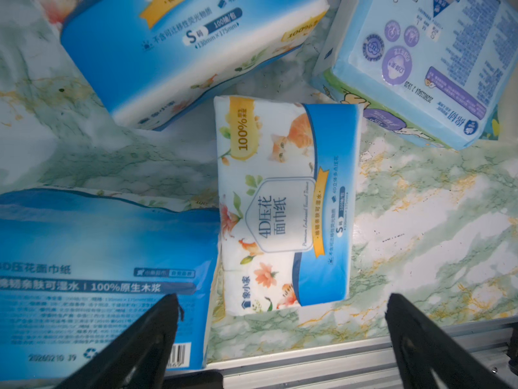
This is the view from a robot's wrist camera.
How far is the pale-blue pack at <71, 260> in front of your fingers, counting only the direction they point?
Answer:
2.0 centimetres
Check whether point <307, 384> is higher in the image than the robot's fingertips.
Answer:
no
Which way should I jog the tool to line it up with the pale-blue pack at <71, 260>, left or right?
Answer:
left
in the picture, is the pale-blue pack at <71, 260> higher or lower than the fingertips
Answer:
higher
